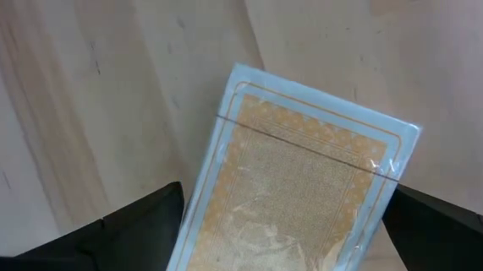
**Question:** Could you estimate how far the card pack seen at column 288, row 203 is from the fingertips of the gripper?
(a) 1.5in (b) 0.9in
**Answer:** (b)

